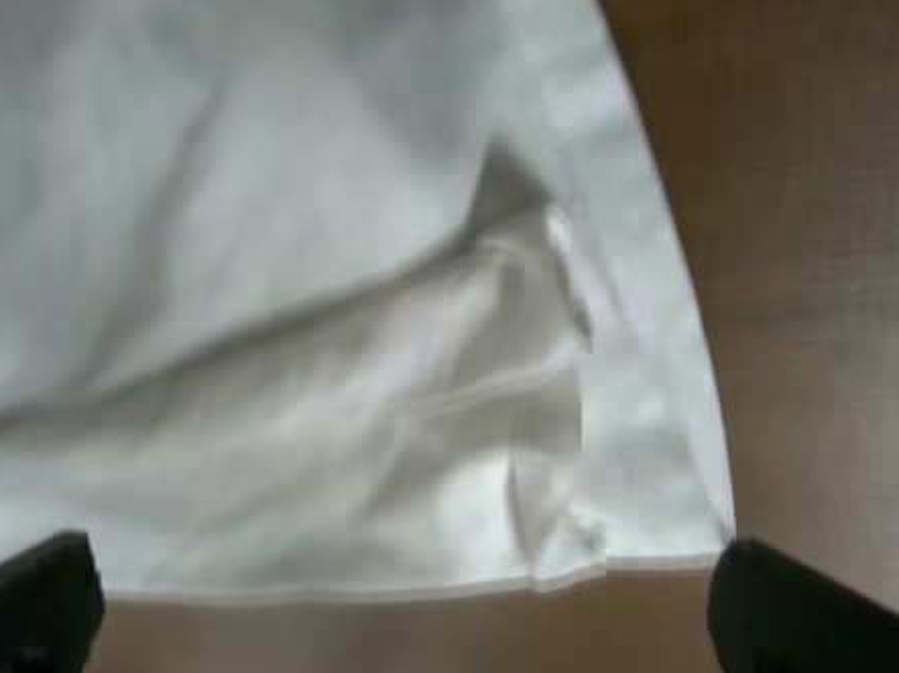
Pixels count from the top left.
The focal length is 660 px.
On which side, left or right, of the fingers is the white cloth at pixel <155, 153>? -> Left
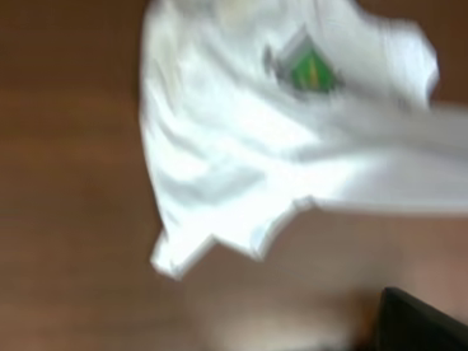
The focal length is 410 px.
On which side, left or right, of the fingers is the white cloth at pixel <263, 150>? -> Right
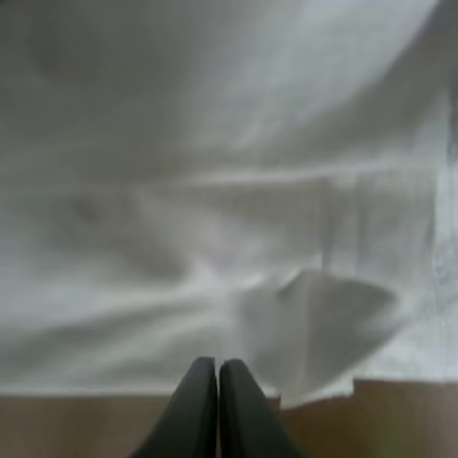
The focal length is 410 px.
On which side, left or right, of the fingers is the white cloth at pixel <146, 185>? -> Left
